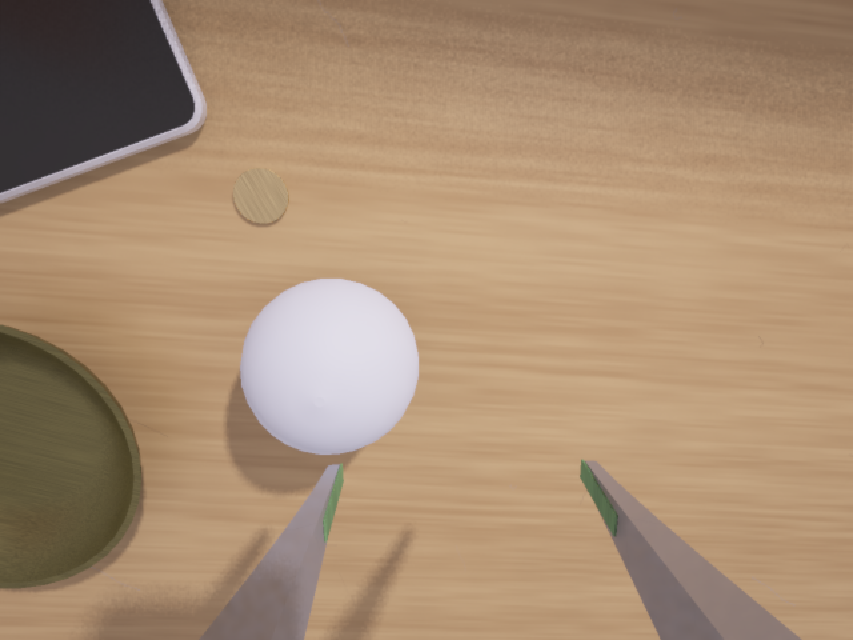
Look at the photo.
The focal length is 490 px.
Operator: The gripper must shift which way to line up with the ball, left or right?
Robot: left
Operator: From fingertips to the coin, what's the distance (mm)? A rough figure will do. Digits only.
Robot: 137
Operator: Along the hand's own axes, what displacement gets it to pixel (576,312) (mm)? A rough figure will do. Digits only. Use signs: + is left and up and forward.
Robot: -60, 23, 96
